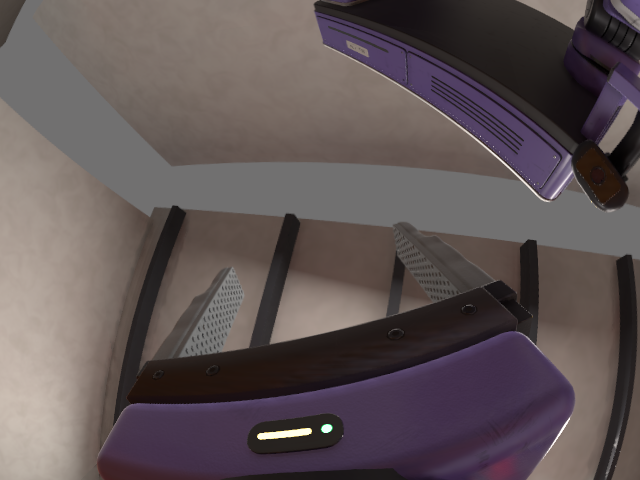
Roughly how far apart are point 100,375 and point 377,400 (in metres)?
6.33

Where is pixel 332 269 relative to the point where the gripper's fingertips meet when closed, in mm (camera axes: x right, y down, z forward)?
(176, 392, 3635)

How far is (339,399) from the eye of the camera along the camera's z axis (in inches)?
1.95

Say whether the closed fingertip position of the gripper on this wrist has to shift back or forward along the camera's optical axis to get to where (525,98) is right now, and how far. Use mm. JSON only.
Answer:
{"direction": "forward", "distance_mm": 105}

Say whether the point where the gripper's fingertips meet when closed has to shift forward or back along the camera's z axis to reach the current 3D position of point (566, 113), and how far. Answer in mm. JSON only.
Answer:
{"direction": "forward", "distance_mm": 80}

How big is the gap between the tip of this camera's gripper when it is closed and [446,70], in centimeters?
43.7

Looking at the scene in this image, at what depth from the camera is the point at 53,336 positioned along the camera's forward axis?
2.94 m

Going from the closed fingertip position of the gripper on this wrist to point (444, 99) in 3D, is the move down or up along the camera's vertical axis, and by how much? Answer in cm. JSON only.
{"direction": "up", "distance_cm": 28.3}

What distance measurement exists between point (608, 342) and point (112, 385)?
8568 mm

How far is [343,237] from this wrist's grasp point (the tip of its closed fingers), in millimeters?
3801

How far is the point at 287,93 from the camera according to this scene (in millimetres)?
3363

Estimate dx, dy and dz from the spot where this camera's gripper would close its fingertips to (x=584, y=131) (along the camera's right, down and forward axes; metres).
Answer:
(0.372, -0.166, 0.055)

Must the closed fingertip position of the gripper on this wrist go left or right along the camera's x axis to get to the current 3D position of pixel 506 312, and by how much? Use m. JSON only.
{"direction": "right", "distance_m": 0.050}

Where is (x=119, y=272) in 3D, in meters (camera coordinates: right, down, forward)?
(-3.902, 0.633, 4.416)

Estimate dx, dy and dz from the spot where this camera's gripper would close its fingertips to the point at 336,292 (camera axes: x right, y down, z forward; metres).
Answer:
(0.224, 0.689, 3.492)

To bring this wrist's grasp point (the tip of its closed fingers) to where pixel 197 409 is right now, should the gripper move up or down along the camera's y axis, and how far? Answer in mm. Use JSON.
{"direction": "down", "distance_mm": 26}

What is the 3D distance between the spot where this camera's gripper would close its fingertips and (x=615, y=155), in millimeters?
416

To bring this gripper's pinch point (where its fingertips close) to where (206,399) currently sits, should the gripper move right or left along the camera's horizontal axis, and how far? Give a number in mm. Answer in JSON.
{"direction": "left", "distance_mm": 25}

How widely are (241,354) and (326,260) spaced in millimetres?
3832

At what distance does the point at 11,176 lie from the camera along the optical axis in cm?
213.1
